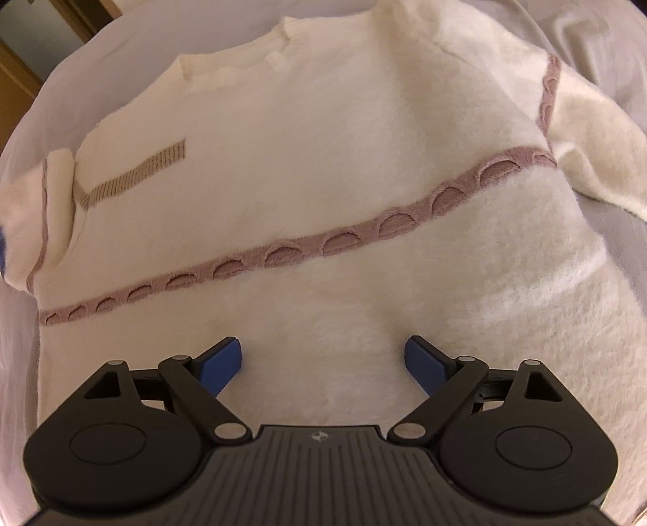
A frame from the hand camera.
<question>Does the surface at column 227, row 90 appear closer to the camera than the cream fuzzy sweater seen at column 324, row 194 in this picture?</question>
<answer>No.</answer>
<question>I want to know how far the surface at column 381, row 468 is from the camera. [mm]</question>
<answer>Around 46 mm.</answer>
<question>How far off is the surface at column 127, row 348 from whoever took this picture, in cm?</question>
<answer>Around 15.9 cm.</answer>
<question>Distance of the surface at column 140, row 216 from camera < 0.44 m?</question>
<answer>Yes.</answer>
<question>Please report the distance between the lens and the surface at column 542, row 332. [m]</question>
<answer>Around 0.115 m.</answer>
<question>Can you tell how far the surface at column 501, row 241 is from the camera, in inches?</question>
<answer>Around 5.3 in.</answer>
